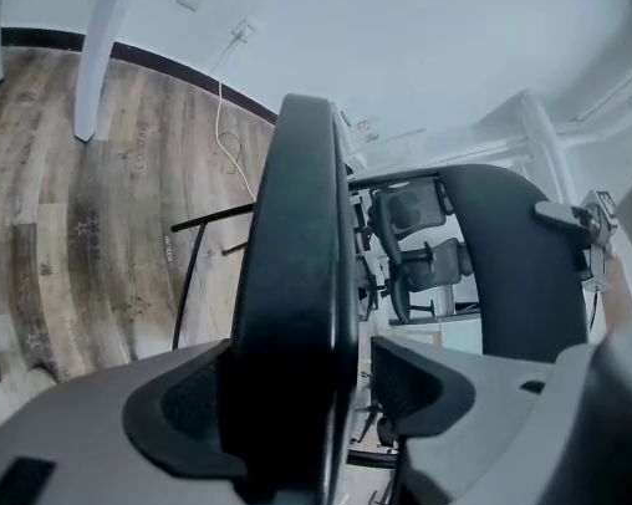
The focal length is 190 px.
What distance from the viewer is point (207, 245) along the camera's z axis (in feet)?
2.13

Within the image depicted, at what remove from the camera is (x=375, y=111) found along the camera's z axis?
1177mm

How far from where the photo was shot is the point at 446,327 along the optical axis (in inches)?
80.07

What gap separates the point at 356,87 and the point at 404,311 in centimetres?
174.5

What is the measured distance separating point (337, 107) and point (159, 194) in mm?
1153

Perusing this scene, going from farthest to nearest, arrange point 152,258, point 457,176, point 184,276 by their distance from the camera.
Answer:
point 184,276, point 152,258, point 457,176

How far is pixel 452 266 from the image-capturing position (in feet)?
5.42

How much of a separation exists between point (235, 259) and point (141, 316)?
416mm

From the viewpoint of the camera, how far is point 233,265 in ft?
2.42

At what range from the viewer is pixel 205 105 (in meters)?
0.69

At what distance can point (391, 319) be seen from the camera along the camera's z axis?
2529 mm

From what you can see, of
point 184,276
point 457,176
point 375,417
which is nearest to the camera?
point 457,176

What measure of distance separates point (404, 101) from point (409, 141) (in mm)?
491

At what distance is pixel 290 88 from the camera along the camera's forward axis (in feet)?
2.82

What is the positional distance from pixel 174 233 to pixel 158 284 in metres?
0.18

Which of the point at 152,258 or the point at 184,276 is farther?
the point at 184,276

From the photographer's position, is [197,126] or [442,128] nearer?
[197,126]

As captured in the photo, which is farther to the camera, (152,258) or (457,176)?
(152,258)

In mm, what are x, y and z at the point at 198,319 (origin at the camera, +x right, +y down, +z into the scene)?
(-412, 237, 570)

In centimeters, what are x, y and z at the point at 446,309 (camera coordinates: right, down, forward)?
(165.5, 71.7, 208.3)

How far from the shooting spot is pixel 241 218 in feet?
2.67

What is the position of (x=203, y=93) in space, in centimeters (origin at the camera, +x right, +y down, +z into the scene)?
(-55.6, -80.4, 67.6)

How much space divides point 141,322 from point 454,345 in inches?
118.33
